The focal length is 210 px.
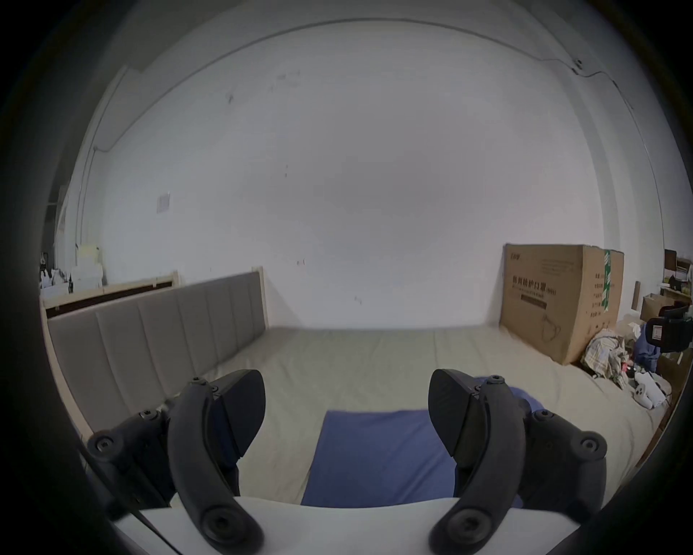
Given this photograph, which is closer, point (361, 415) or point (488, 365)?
point (361, 415)

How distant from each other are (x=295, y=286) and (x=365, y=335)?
0.505 m

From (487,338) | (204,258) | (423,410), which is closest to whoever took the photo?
(423,410)

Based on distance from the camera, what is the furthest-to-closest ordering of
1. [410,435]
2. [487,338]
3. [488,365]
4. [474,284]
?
[474,284] > [487,338] > [488,365] > [410,435]

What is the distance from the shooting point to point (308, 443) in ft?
1.266

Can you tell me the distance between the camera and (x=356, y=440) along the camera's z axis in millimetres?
396

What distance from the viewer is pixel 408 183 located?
1050 millimetres

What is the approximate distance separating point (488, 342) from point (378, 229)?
84.3cm

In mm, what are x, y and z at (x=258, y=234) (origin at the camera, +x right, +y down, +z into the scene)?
(-556, -276, 1200)

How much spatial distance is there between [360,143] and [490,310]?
4.253ft

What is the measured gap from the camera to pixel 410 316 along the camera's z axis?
1.144 metres

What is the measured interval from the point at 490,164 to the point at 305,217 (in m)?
1.212

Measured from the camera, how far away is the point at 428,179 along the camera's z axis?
1028mm

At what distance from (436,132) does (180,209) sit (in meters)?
1.962

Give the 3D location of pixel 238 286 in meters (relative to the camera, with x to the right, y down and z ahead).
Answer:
(-0.555, 0.043, 0.953)

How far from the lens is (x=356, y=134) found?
3.414ft

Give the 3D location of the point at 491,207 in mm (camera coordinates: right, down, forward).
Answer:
(877, -427, 994)

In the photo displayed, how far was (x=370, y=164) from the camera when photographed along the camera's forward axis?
106.0cm

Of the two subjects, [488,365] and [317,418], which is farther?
[488,365]

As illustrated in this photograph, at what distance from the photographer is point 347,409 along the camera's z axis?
517 millimetres

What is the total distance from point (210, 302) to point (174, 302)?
0.190 meters

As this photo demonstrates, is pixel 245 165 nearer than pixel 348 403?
No

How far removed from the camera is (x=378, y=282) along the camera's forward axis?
114.6 cm
